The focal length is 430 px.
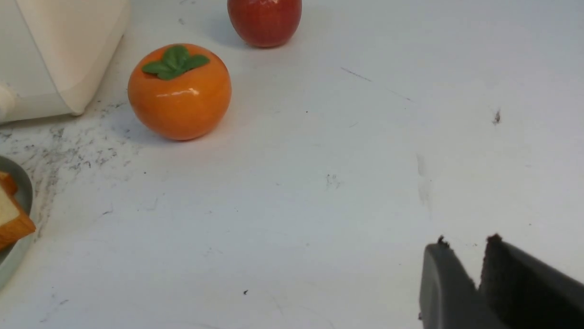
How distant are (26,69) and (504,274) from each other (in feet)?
1.20

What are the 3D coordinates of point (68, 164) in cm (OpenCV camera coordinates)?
(-18.0, 0.0, 35.3)

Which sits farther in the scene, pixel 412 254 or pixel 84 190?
pixel 84 190

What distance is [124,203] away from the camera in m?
0.31

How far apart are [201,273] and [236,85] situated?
8.44 inches

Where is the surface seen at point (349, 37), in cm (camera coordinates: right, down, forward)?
(6.2, -13.8, 47.6)

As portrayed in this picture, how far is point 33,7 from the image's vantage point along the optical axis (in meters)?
0.32

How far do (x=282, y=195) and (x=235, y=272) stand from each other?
0.225 ft

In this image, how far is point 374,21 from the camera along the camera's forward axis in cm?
50.1

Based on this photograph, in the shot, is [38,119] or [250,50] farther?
[250,50]

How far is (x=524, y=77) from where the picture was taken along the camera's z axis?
39.0 cm

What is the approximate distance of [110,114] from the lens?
0.40 m

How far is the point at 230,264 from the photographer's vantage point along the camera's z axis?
10.43 inches

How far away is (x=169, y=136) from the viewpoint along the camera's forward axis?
1.138 ft

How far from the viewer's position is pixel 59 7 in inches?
13.52

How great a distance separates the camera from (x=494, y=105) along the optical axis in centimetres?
36.3

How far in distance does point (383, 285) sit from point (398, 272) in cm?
1.3

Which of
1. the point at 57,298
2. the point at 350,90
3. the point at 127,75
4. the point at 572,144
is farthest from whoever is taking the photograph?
the point at 127,75

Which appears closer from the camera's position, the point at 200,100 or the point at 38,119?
the point at 200,100

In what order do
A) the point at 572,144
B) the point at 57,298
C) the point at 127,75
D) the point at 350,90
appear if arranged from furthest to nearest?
the point at 127,75, the point at 350,90, the point at 572,144, the point at 57,298

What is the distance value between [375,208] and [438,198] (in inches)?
1.72

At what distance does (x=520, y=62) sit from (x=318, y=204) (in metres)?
0.26

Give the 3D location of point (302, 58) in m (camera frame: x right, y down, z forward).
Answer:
(0.011, -0.110, 0.451)
